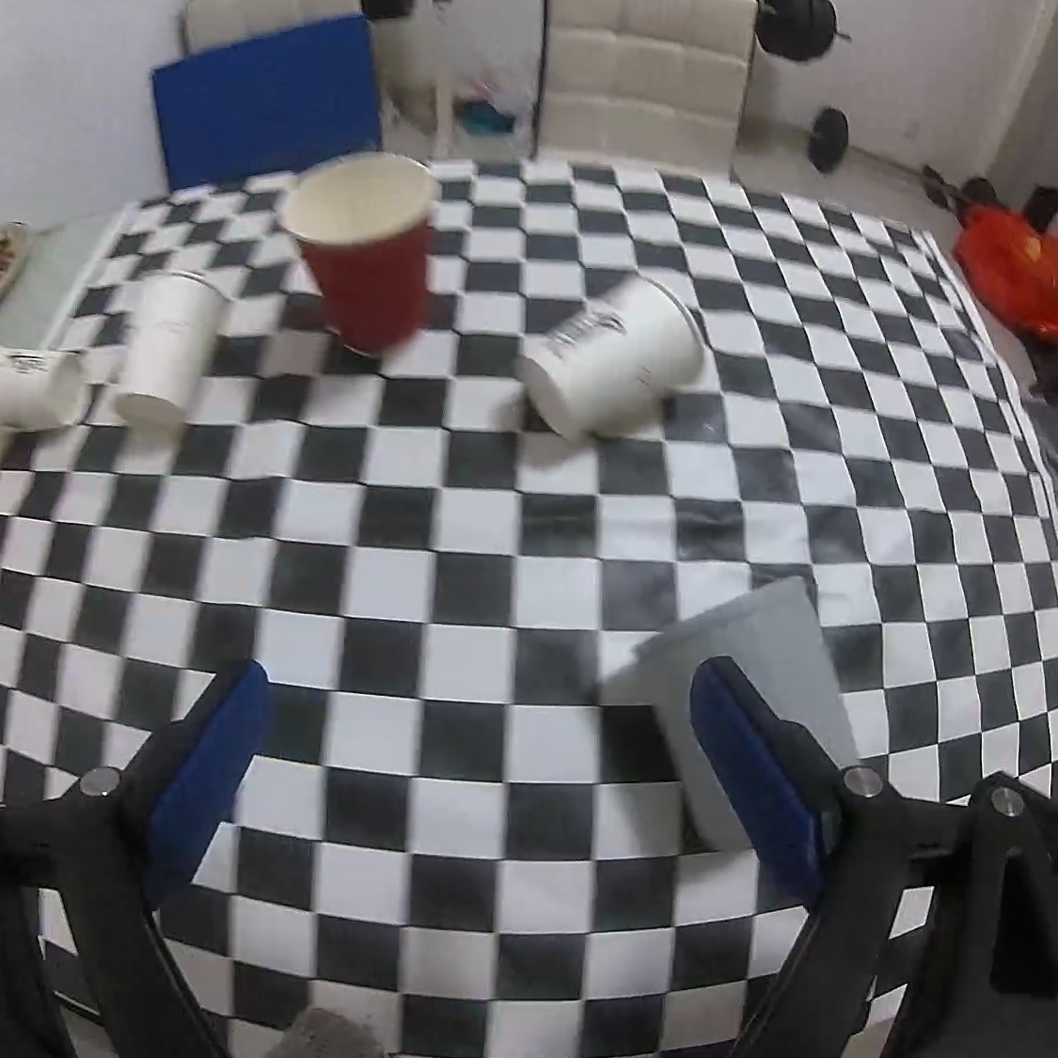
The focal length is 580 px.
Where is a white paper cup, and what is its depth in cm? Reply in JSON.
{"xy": [637, 343], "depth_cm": 28.8}
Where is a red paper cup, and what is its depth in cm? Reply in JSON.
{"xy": [355, 215], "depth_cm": 27.4}
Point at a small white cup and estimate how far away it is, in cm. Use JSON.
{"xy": [9, 389], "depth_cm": 29.8}
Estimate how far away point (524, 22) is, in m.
1.502
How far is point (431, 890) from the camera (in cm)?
22.4
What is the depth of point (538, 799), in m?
0.244
